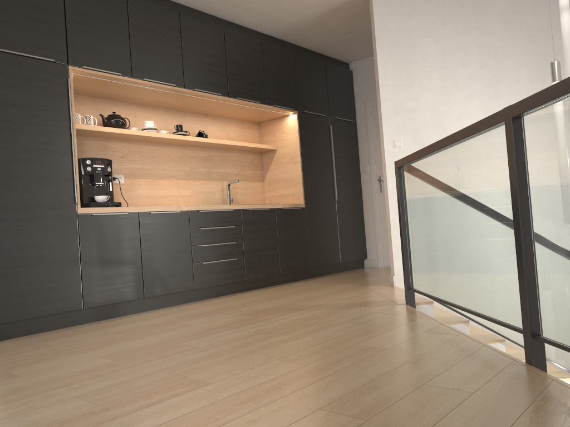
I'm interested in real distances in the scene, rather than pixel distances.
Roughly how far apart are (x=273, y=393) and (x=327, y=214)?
4.15 meters

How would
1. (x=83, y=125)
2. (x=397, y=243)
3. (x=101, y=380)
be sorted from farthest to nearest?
(x=397, y=243) → (x=83, y=125) → (x=101, y=380)

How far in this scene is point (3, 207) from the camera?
127 inches

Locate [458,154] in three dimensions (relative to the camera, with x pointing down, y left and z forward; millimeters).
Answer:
(-292, -864, 2453)

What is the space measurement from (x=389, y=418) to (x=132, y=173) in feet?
12.2

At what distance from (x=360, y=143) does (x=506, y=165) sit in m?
4.50

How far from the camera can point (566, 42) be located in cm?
318

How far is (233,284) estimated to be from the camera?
15.5 ft

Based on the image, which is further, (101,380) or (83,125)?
(83,125)

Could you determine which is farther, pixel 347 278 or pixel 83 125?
pixel 347 278

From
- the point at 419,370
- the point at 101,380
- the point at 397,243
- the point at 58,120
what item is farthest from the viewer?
the point at 397,243

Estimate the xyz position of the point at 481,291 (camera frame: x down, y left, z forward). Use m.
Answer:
(0.37, -0.92, 2.31)

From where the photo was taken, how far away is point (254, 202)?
19.0ft

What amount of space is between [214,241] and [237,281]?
1.55 ft

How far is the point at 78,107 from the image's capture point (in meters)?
4.26

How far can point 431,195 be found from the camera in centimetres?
287

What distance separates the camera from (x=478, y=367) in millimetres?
1903

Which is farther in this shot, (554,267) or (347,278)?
(347,278)

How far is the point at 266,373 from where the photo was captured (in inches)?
80.2

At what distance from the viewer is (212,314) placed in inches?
142

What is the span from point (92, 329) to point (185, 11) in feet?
9.59

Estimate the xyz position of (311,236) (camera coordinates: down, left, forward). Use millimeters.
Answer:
(255, -299, 5588)

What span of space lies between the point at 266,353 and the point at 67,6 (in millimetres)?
2964
